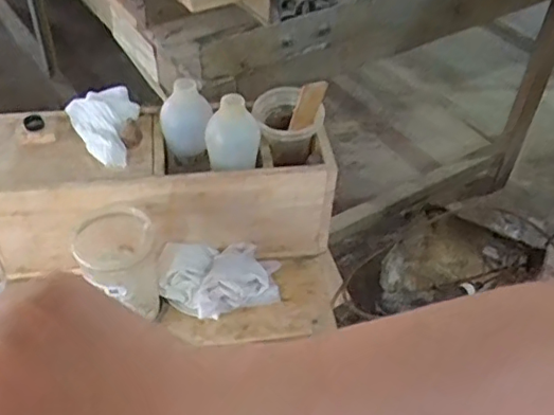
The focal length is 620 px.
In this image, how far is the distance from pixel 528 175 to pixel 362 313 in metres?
0.947

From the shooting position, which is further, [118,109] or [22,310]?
[118,109]

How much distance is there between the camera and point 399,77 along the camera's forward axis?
202.7 cm

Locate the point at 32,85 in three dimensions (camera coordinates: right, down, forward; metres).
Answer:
(-0.817, -0.409, 2.047)

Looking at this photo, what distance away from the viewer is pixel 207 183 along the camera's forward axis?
34.44 inches

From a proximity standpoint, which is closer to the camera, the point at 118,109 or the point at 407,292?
the point at 118,109

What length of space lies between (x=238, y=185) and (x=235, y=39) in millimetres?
257

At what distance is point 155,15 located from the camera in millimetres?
1107

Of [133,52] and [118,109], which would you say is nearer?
[118,109]

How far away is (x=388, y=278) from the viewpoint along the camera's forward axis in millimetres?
1595

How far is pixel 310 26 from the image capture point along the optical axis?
3.420 feet

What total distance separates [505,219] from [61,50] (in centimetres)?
169.7

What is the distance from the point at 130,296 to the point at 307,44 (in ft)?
1.730

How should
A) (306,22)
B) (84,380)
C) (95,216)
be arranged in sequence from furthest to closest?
(306,22)
(95,216)
(84,380)

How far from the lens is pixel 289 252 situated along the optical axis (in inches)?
39.13

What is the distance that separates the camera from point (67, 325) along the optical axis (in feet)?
0.574

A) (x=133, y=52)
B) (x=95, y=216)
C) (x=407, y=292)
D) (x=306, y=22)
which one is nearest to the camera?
(x=95, y=216)

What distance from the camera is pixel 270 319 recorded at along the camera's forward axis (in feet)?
3.036

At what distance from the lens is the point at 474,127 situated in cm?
194.7

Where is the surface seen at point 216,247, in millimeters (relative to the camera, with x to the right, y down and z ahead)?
(-95, 63, 974)

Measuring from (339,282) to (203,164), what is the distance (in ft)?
2.242

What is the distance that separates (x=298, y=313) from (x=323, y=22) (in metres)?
0.496

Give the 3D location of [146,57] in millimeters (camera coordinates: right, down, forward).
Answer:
(-250, -288, 1181)
